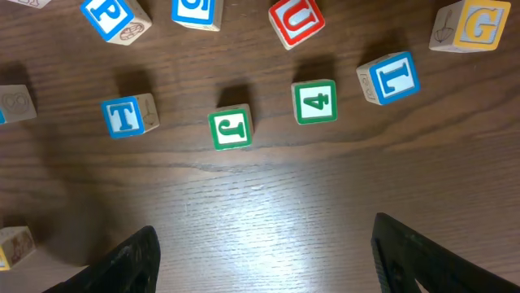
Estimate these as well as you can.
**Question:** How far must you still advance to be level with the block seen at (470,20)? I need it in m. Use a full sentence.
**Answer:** The approach depth from the fingertips to the block seen at (470,20) is about 0.124 m.

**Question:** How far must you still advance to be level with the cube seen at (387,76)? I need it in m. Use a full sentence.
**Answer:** The approach depth from the fingertips to the cube seen at (387,76) is about 0.120 m.

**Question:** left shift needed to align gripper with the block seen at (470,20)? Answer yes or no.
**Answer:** no

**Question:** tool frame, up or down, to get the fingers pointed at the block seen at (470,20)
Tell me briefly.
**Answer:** Shift up.

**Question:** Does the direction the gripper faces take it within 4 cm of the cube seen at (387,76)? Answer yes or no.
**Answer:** no

